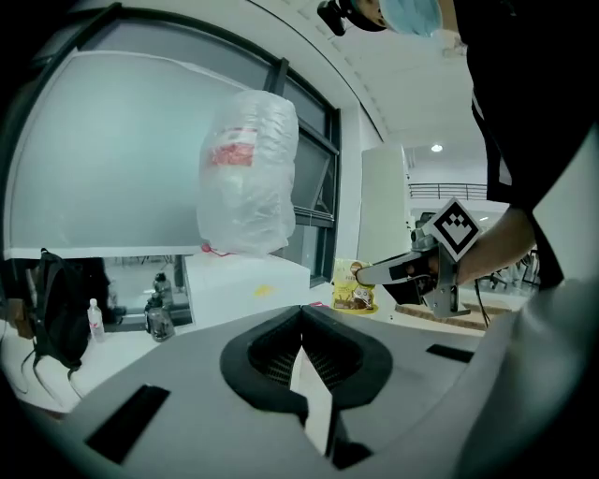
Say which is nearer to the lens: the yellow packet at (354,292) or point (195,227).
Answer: yellow packet at (354,292)
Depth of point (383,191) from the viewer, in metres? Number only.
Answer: 1.219
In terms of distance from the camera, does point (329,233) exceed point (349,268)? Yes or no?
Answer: Yes
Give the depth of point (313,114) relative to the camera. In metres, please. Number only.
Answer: 1.405
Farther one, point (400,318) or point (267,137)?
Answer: point (400,318)
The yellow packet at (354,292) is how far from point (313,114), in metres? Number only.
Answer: 2.017
